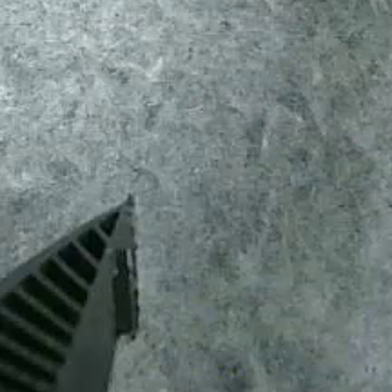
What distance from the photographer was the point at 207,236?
0.206m

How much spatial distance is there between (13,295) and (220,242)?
0.103m

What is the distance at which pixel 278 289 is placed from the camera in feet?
0.678

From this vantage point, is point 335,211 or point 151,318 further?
point 335,211

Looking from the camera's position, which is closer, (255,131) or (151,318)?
(151,318)

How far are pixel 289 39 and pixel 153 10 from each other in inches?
1.66

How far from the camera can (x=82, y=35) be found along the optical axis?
21.6cm

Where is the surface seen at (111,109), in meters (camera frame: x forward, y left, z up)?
(0.210, 0.022, 0.022)

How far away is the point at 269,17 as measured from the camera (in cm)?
24.0

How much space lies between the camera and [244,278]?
204 mm

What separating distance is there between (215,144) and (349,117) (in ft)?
0.145

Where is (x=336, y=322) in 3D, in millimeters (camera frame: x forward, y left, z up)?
(208, -35, -31)

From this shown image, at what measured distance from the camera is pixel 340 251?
0.711 feet

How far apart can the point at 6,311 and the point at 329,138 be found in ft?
0.469

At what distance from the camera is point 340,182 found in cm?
22.6

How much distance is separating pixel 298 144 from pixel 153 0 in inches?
2.26

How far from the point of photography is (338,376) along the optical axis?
0.203 meters

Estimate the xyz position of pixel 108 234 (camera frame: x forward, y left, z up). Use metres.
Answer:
(0.125, 0.013, -0.006)

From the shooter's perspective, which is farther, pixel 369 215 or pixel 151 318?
pixel 369 215

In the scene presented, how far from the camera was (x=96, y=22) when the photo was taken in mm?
219
